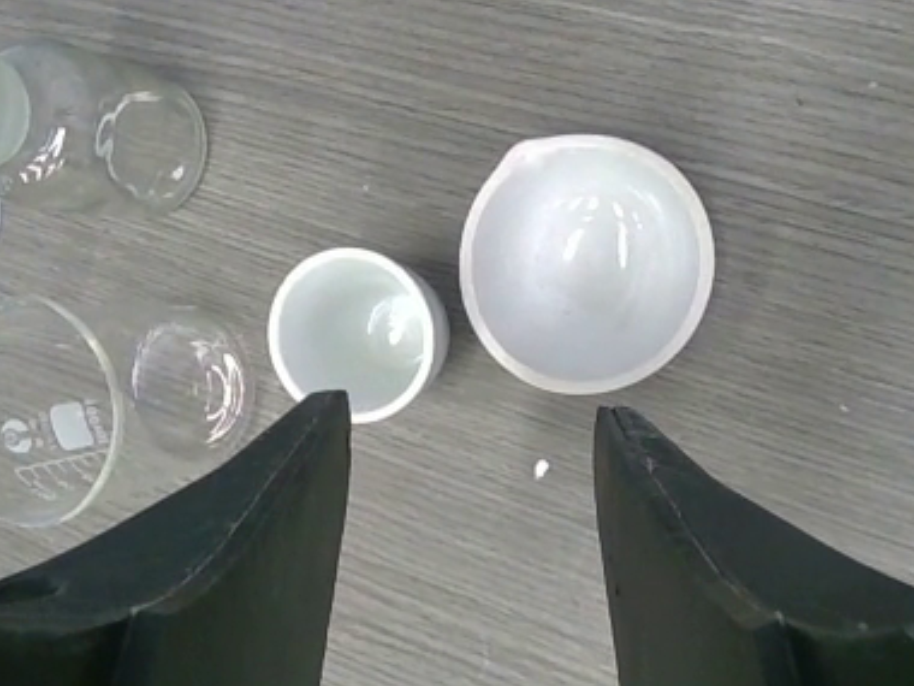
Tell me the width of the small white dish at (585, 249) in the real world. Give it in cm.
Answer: 6.4 centimeters.
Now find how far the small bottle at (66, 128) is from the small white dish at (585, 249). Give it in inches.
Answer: 5.4 inches.
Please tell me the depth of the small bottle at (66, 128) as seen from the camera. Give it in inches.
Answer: 9.5 inches.
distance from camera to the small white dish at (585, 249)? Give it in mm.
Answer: 248 millimeters.
